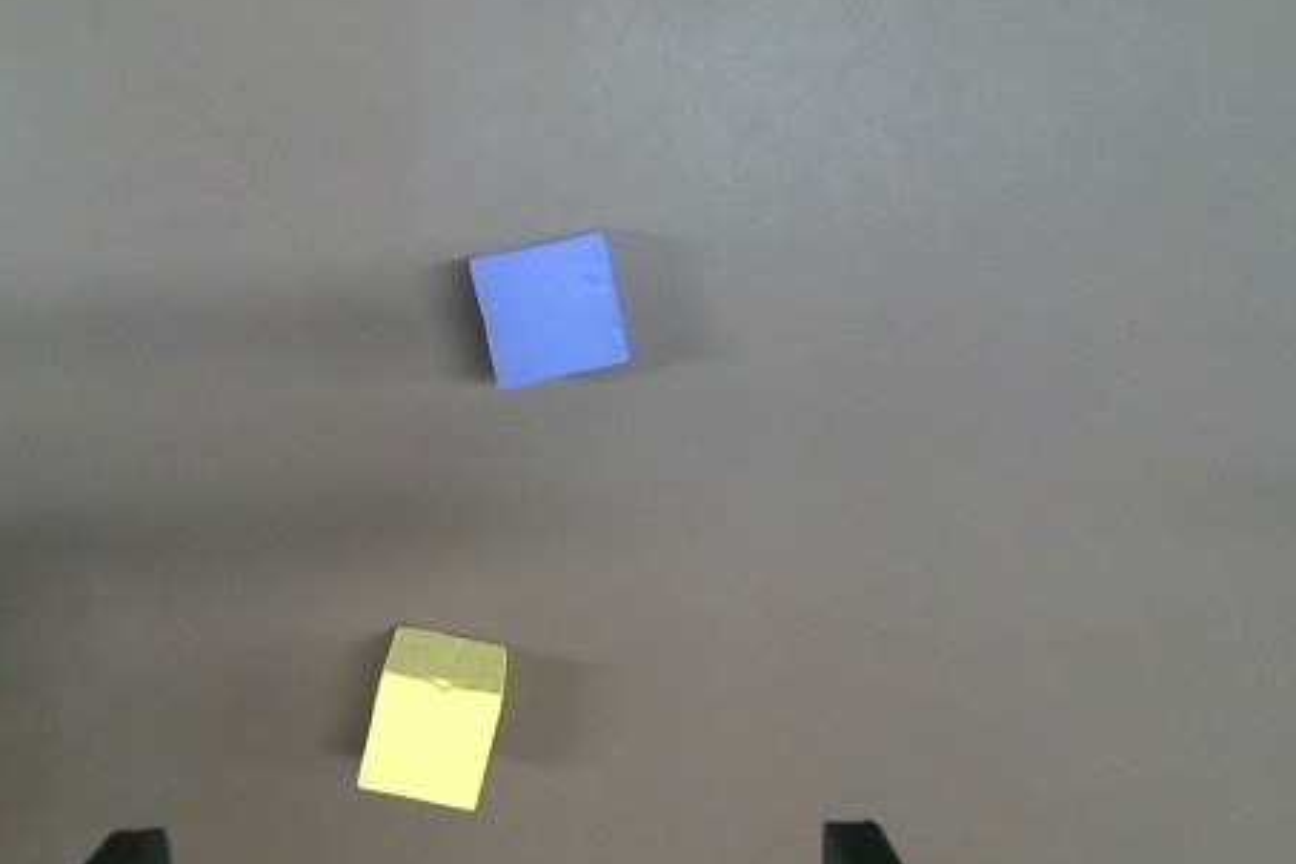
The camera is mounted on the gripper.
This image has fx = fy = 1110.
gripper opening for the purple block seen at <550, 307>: 5.8 cm
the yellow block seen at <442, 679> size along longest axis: 8.0 cm
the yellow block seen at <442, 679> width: 5.7 cm
